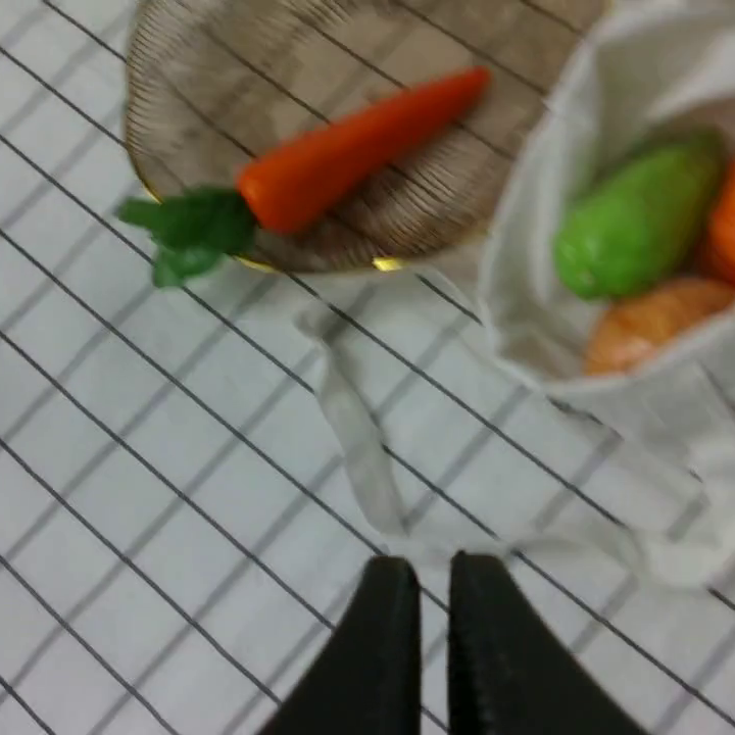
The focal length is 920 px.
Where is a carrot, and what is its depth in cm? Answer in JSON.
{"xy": [300, 180], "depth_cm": 44.4}
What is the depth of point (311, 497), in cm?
44.4
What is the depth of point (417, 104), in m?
0.471
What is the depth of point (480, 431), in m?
0.442
